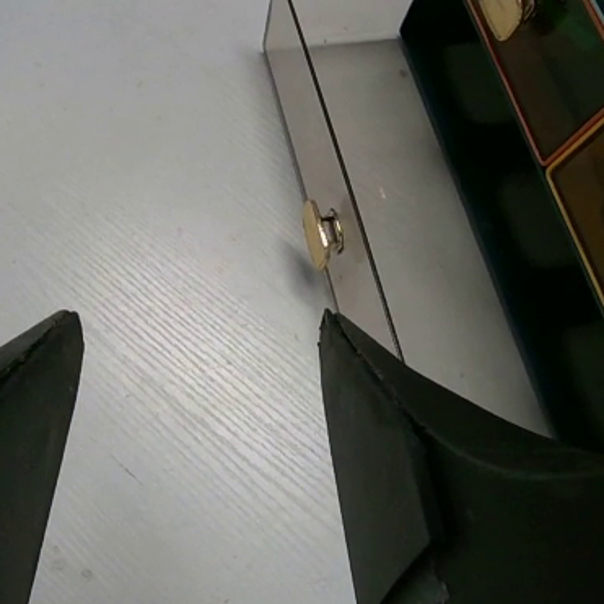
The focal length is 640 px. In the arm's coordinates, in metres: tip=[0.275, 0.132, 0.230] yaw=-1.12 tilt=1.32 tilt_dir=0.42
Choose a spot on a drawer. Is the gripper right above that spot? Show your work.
Drawer: at (560, 69)
Going straight down, the gripper lands at: (175, 454)
Error right in the image ≈ 0.180 m
Error up in the image ≈ 0.167 m
Image right, in the arm's axes = (cos(yaw), sin(yaw)) = (cos(-1.12), sin(-1.12)) = (0.436, -0.900)
Image up, in the arm's axes = (-sin(yaw), cos(yaw)) = (0.900, 0.436)
Move = error right × image right + error up × image up = 0.180 × (0.436, -0.900) + 0.167 × (0.900, 0.436) = (0.229, -0.089) m
Target = tip + move = (0.275, 0.132) + (0.229, -0.089) = (0.504, 0.043) m
Distance to move = √(0.229² + (-0.089)²) = 0.246 m
Lined up (within 0.02 m)? 0.246 ≥ 0.02, so no
